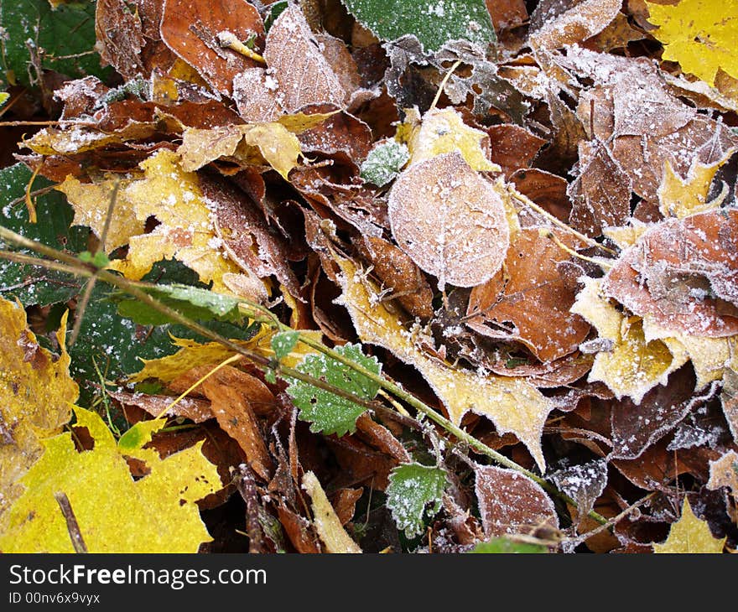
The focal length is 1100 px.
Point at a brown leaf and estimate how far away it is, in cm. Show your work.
Pixel: (449, 220)
Opposite edges: (413, 166), (488, 278)
Size in pixels = sqrt((488 - 413)**2 + (278 - 166)**2) = 135 px
True size ~ 5.9 cm
Depth = focal length * true size / size in pixels = 1100 * 5.9 / 135 = 48.1 cm
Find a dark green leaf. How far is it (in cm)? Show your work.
Pixel: (330, 402)
Opposite edges: (310, 430), (363, 354)
Size in pixels = sqrt((363 - 310)**2 + (430 - 354)**2) = 93 px
True size ~ 3.8 cm
Depth = focal length * true size / size in pixels = 1100 * 3.8 / 93 = 44.9 cm
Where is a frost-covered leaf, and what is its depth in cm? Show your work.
Pixel: (441, 375)
Opposite edges: (339, 281), (545, 464)
Size in pixels = sqrt((545 - 339)**2 + (464 - 281)**2) = 276 px
True size ~ 11.8 cm
Depth = focal length * true size / size in pixels = 1100 * 11.8 / 276 = 47.0 cm
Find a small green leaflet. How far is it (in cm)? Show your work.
Pixel: (181, 304)
Opposite edges: (119, 304), (236, 306)
Size in pixels = sqrt((236 - 119)**2 + (306 - 304)**2) = 117 px
True size ~ 4.3 cm
Depth = focal length * true size / size in pixels = 1100 * 4.3 / 117 = 40.4 cm
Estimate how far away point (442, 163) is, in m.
0.485
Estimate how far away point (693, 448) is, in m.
0.474
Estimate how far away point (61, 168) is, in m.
0.497
